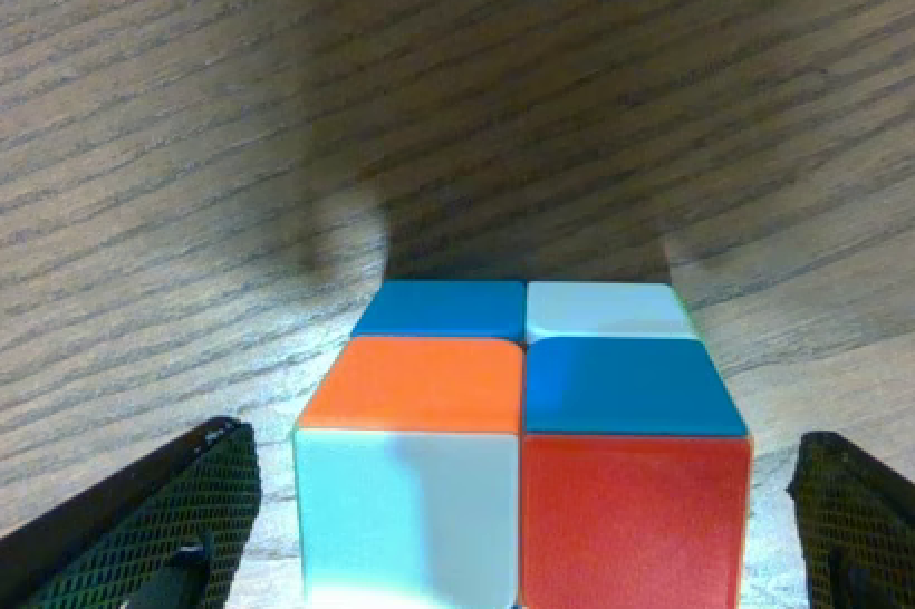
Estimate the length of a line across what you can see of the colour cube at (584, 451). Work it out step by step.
Physical size ≈ 4.7 cm
Edge pixels: (295, 449), (750, 453)
Size in pixels = √((750 - 295)² + (453 - 449)²) = 455 px
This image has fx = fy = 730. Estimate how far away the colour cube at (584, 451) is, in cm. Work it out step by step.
Depth = focal length · physical size / size in pixels = 730 · 4.7 / 455 = 7.5 cm
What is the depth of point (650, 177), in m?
0.12
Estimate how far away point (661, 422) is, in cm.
7.6
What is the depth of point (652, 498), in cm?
7.4
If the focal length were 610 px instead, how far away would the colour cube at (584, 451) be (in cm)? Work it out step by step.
Depth = focal length · physical size / size in pixels = 610 · 4.7 / 455 = 6.3 cm
